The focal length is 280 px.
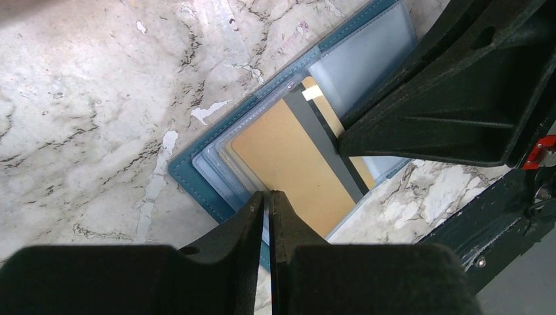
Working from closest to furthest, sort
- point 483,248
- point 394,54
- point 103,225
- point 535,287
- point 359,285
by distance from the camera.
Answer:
point 359,285 → point 103,225 → point 394,54 → point 483,248 → point 535,287

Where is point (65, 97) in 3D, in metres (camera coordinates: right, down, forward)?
(-0.088, -0.026, 0.115)

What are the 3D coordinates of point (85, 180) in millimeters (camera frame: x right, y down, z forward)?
(-87, 8, 126)

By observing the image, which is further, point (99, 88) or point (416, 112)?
point (416, 112)

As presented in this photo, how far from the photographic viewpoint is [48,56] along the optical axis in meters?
0.109

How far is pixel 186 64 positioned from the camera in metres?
0.130

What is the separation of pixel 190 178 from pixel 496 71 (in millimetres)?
149

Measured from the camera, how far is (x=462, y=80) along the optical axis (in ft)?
0.416

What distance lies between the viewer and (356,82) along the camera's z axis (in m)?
0.167

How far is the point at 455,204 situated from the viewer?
252 millimetres

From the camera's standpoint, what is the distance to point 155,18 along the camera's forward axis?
12.0 centimetres

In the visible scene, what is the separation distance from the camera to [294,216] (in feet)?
0.342

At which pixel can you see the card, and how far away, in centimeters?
[288, 154], 15.3 centimeters

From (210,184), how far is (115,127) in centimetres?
5.0

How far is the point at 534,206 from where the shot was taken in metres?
0.304

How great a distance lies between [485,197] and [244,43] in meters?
0.268

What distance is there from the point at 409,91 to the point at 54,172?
162 mm

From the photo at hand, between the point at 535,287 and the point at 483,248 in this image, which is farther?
the point at 535,287
